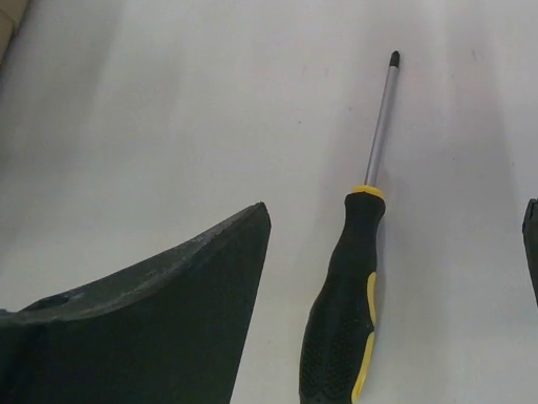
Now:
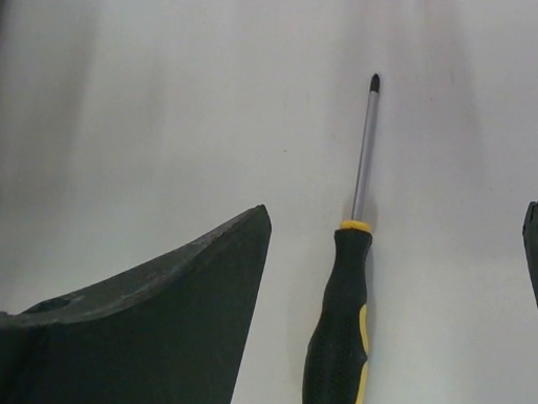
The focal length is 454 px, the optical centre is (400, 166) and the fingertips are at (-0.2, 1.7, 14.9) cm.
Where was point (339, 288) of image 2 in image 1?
[347, 252]
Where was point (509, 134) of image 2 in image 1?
[530, 112]
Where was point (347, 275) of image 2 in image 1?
[357, 240]
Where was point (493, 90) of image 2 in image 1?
[515, 69]
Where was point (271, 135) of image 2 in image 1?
[286, 108]
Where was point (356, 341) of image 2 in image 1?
[363, 309]
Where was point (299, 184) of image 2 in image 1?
[312, 153]
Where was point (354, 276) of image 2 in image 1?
[365, 242]
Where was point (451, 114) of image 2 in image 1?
[471, 90]
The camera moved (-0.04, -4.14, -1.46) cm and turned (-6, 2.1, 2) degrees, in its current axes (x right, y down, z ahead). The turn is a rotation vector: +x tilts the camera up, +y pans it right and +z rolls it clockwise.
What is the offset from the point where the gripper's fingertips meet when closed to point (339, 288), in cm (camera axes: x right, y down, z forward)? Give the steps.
In image 1: (347, 252)
Lens distortion: small
Without the rotation = (347, 252) rotated by (6, -2.1, -2) degrees = (333, 206)
Disparity in y = 206 − 288 = -82 px
Pixels from centre = 206 − 166 = 40 px
Depth = (focal length × move down − pixels from centre × move ahead) / disparity = (454 × (-4.14) − 40 × (-1.46)) / (-82) = (-1879.56 − (-58.4)) / (-82) = -1821.16 / (-82) = 22.2 cm
Right of the camera = (x − centre x) × depth / focal length = (339 − 400) × 22.2 / 454 = -3.0 cm
Down from the camera = (y − centre y) × depth / focal length = (288 − 166) × 22.2 / 454 = 6.0 cm
From the fingertips = (right, down, depth) − fingertips = (-3.0, 6.0, 22.2) − (-0.2, 1.7, 14.9) = (-2.8, 4.3, 7.3) cm
Would closing now pinch that exact spot? no
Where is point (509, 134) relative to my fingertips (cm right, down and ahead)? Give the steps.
In image 1: (530, 112)
Lens distortion: small
Without the rotation = (530, 112) rotated by (6, -2.1, -2) degrees = (512, 59)
Disparity in y = 59 − 134 = -75 px
Pixels from centre = 59 − 166 = -107 px
Depth = (focal length × move down − pixels from centre × move ahead) / disparity = (454 × (-4.14) − (-107) × (-1.46)) / (-75) = (-1879.56 − 156.22) / (-75) = -2035.78 / (-75) = 27.1 cm
Right of the camera = (x − centre x) × depth / focal length = (509 − 400) × 27.1 / 454 = 6.5 cm
Down from the camera = (y − centre y) × depth / focal length = (134 − 166) × 27.1 / 454 = -1.9 cm
From the fingertips = (right, down, depth) − fingertips = (6.5, -1.9, 27.1) − (-0.2, 1.7, 14.9) = (6.7, -3.6, 12.2) cm
Would closing now pinch that exact spot? no
